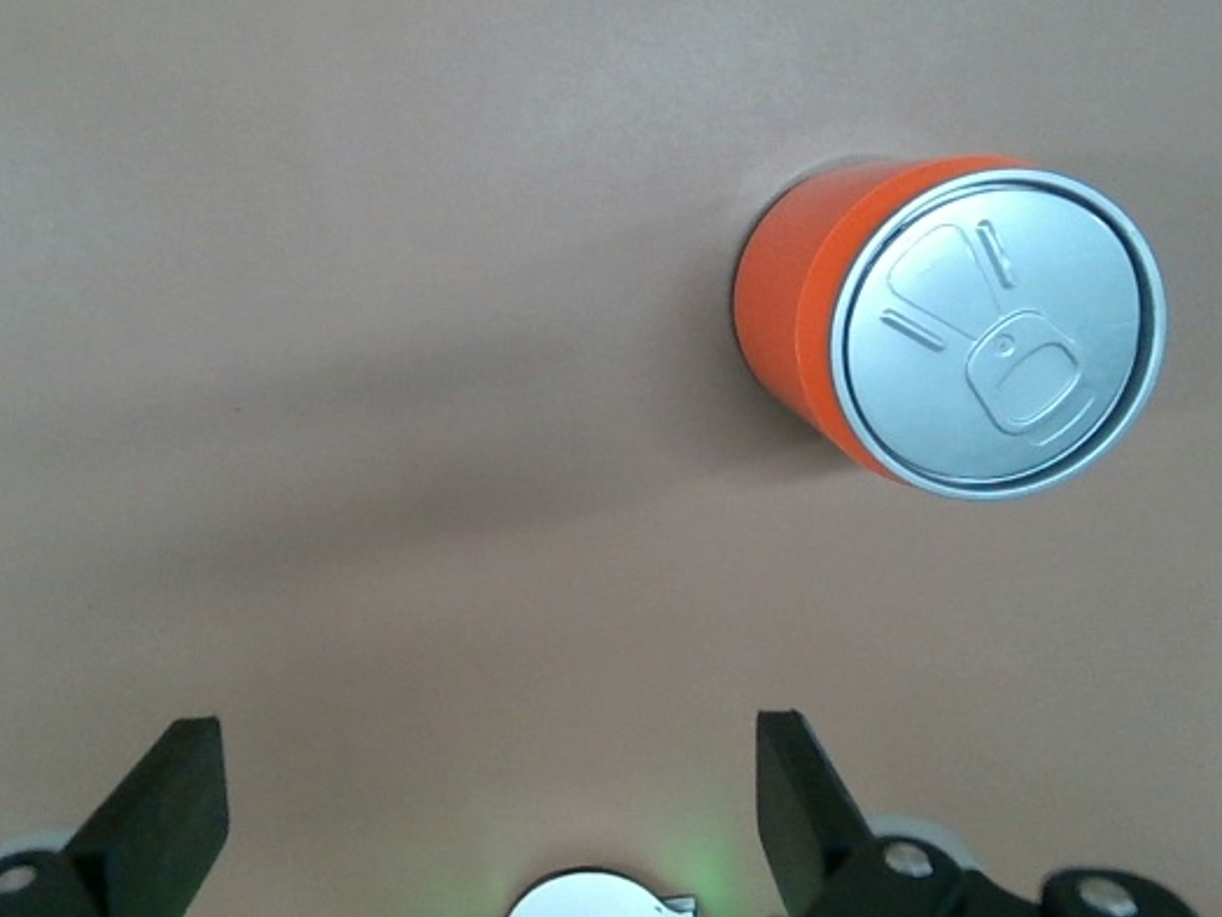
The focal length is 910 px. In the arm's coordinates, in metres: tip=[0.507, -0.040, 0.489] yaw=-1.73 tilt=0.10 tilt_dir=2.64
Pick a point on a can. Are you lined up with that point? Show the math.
Can: pixel (957, 313)
Going straight down, the gripper lands at: (552, 340)
Offset right in the image ≈ 0.200 m
Offset up in the image ≈ 0.041 m
Image right, in the arm's axes = (cos(yaw), sin(yaw)) = (cos(-1.73), sin(-1.73)) = (-0.159, -0.987)
Image up, in the arm's axes = (-sin(yaw), cos(yaw)) = (0.987, -0.159)
Move = offset right * image right + offset up * image up = 0.200 * (-0.159, -0.987) + 0.041 * (0.987, -0.159) = (0.009, -0.204) m
New position = tip + move = (0.507, -0.040) + (0.009, -0.204) = (0.516, -0.244) m
Distance to move = sqrt(0.009^2 + (-0.204)^2) = 0.204 m
Lined up (within 0.02 m)? 0.204 >= 0.02, so no
